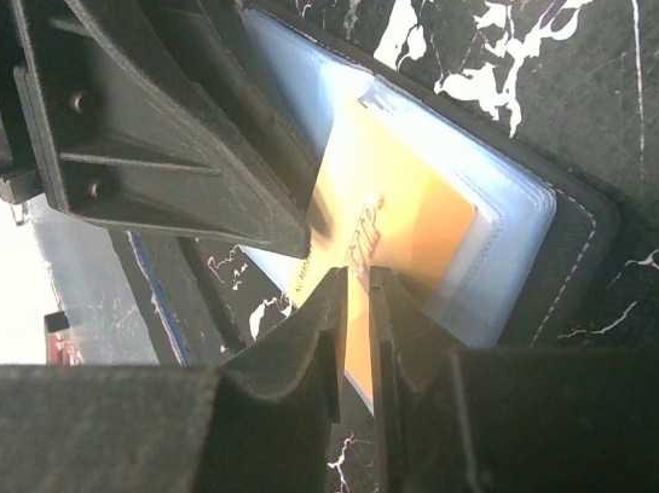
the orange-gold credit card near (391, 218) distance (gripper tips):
0.019 m
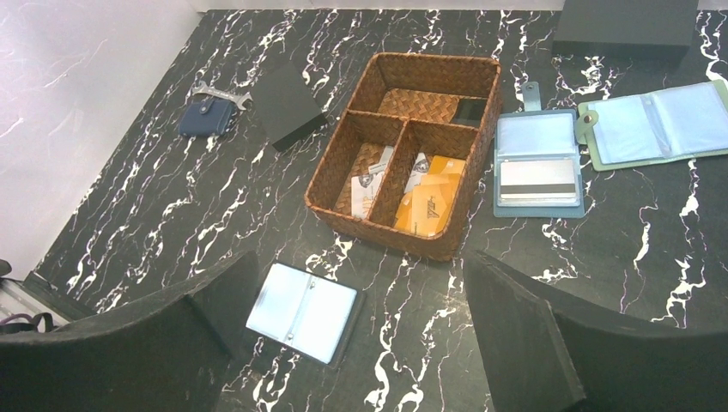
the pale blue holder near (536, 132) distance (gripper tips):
0.437 m
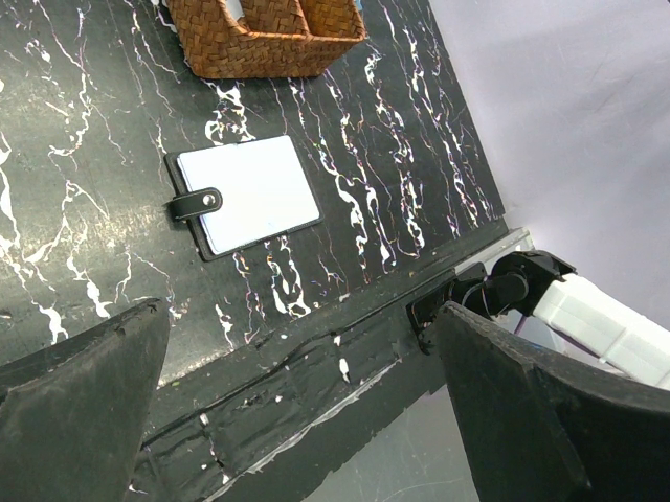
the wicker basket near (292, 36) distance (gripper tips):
0.359 m
